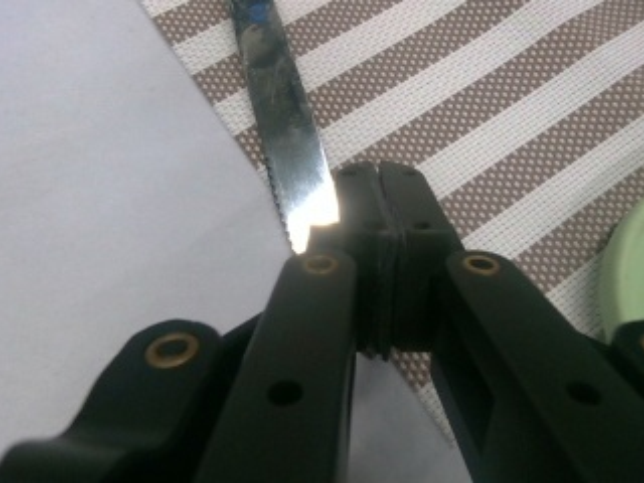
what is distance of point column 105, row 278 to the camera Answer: The camera is 109 mm from point column 105, row 278.
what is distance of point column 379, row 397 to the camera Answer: The camera is 100 mm from point column 379, row 397.
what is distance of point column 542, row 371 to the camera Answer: The camera is 54 mm from point column 542, row 371.
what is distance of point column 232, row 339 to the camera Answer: The camera is 70 mm from point column 232, row 339.
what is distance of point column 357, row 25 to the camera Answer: The camera is 125 mm from point column 357, row 25.
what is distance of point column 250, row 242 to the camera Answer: The camera is 110 mm from point column 250, row 242.
